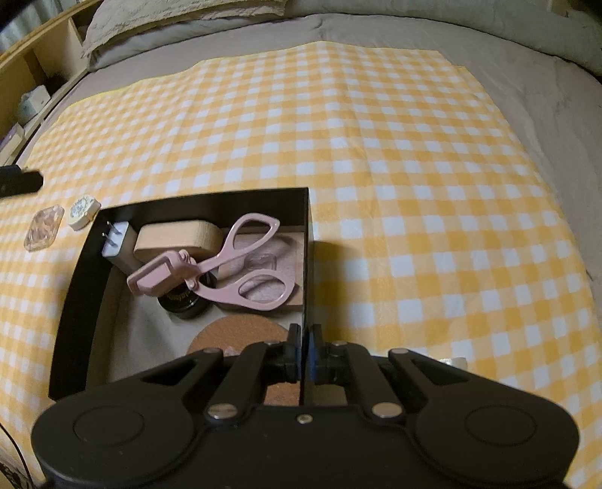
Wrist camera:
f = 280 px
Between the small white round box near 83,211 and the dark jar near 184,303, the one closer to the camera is the dark jar.
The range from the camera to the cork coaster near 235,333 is 20.4 centimeters.
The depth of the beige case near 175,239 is 21.2 centimeters.
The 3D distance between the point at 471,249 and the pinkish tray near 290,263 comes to 16.4 centimeters.
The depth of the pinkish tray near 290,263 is 21.7 centimeters.
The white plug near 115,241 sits 20.9 centimeters from the camera.
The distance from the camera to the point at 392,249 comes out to 23.4 centimeters.
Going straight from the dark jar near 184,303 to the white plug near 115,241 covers 9.2 centimeters.
